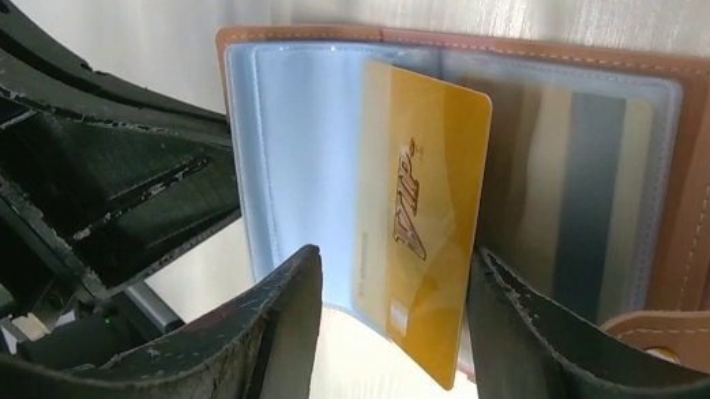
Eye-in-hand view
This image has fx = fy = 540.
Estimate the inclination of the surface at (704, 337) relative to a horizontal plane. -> 41 degrees.
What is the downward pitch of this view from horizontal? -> 39 degrees.
